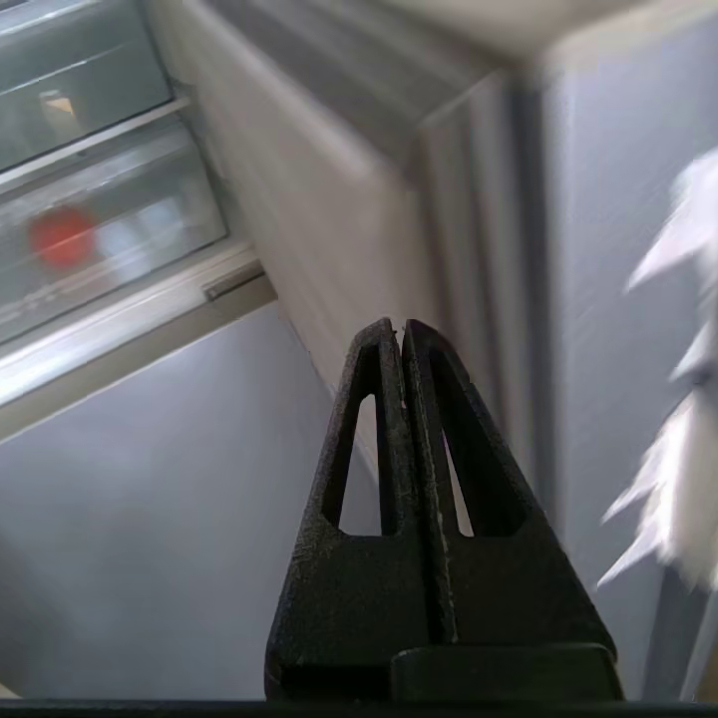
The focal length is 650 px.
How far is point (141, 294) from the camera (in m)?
0.750
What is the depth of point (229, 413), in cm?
80.5
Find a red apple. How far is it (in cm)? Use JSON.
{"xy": [60, 232], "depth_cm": 69.7}
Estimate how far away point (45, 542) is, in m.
0.787
